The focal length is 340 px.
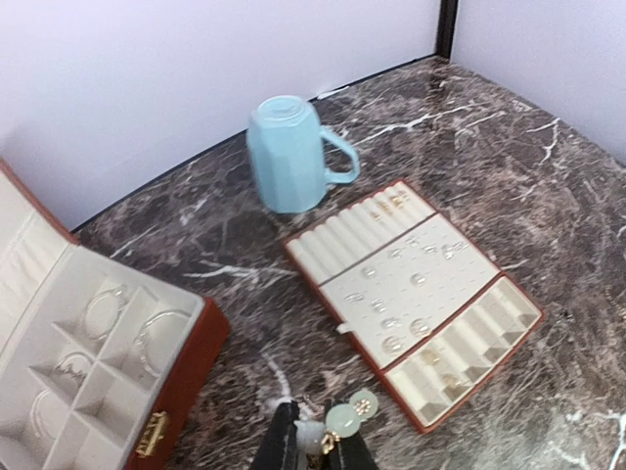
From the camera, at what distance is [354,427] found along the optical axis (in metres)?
0.07

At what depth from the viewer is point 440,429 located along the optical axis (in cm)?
22.3

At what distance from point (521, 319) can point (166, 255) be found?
0.36 meters

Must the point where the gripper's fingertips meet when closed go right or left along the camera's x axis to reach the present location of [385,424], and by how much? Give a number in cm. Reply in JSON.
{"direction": "right", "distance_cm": 6.2}

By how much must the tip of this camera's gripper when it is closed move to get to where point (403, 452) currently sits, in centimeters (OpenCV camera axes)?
(7.4, 11.3, 12.3)

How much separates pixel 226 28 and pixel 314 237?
1.003ft

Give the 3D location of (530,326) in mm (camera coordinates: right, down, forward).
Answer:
(199, 79, 242)

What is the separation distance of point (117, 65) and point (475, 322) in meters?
0.47

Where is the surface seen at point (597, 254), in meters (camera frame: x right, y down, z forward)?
(0.353, 0.021, 0.298)

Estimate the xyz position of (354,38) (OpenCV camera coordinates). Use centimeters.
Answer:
(8.8, -34.8, 51.8)

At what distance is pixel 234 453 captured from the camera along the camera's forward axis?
0.740 feet

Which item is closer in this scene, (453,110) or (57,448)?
(57,448)

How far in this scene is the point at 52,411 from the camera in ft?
0.78

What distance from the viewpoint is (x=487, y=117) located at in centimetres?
46.6

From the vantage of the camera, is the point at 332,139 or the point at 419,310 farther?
the point at 332,139

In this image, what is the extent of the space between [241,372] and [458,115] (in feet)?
1.56

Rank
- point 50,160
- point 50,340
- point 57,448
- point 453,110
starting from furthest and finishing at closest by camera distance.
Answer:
point 453,110 → point 50,160 → point 50,340 → point 57,448

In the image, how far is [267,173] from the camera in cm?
33.5

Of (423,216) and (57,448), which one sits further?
(423,216)

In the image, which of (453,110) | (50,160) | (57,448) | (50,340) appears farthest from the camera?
(453,110)

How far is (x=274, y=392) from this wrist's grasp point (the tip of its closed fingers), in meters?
0.18

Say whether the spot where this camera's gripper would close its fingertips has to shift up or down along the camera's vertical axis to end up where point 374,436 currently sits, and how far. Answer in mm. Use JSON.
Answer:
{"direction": "down", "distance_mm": 101}

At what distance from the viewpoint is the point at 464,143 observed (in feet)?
1.41

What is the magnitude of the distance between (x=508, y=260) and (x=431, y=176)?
0.14 metres

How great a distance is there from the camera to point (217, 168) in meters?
0.43

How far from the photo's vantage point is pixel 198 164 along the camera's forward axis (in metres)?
0.44

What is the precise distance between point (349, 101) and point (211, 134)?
0.738 ft
